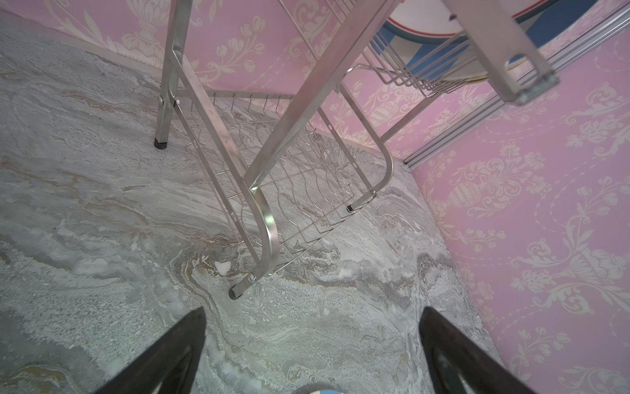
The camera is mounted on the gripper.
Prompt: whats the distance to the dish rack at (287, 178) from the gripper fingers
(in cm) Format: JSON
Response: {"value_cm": 37}

